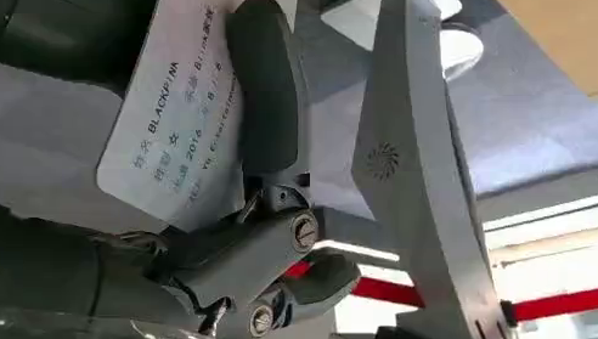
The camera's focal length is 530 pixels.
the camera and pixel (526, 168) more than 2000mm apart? Yes
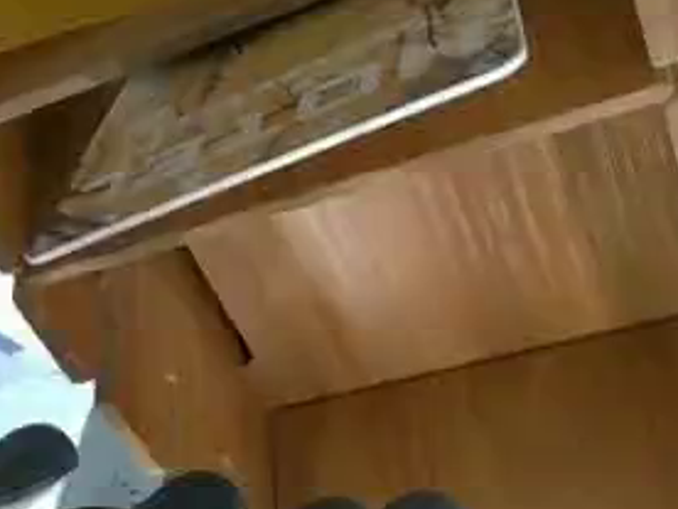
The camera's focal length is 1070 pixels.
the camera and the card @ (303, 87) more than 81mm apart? Yes
